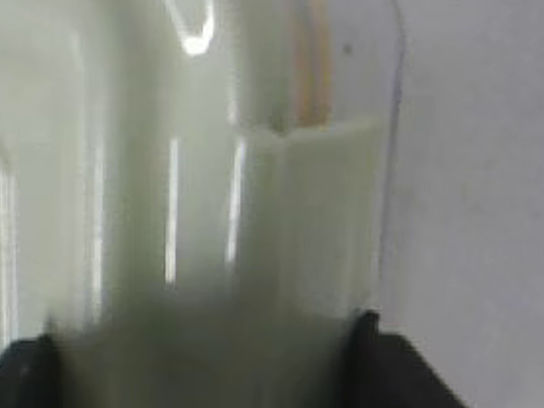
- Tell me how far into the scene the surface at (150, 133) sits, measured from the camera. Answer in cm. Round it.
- Its depth is about 10 centimetres.
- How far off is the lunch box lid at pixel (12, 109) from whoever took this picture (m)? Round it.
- Maybe 0.11 metres.
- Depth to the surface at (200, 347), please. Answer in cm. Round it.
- Its depth is about 10 centimetres.
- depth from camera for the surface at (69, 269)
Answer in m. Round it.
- Around 0.11 metres.
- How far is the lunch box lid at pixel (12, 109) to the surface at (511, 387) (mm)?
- That's roughly 94 millimetres.
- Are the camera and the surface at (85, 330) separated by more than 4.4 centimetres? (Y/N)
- Y
